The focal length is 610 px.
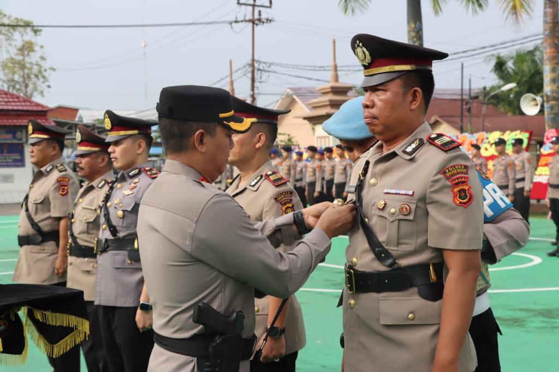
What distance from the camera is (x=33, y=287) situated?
2.94 meters

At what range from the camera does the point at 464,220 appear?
209cm

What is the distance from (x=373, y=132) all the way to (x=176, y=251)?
88 centimetres

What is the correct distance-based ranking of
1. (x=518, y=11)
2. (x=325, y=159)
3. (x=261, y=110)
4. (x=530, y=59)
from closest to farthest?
(x=261, y=110), (x=518, y=11), (x=325, y=159), (x=530, y=59)

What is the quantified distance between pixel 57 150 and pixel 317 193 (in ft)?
50.4

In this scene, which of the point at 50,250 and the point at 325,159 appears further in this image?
the point at 325,159

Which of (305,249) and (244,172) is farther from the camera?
(244,172)

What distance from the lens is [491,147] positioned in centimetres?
1722

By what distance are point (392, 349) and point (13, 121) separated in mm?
22412

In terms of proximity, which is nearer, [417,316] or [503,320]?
[417,316]

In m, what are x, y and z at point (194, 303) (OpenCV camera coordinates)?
(-0.30, 0.41, 2.15)

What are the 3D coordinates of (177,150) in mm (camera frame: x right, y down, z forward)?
(-390, -136, 2340)

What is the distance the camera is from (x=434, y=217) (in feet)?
6.98

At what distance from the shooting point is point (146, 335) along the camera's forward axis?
4031 millimetres

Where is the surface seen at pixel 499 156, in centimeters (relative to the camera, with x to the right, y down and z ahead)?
(493, -67, 1380)

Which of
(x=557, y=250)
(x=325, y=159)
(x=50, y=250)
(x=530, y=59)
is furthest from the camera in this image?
(x=530, y=59)

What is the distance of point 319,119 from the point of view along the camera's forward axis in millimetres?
18625

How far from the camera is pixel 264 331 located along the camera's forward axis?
10.4 feet

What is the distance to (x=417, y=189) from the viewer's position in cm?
218

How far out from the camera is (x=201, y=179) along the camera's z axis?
2344mm

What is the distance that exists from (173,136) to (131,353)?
7.07 feet

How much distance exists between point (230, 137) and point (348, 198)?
0.56 m

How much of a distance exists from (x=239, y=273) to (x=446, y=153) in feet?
2.78
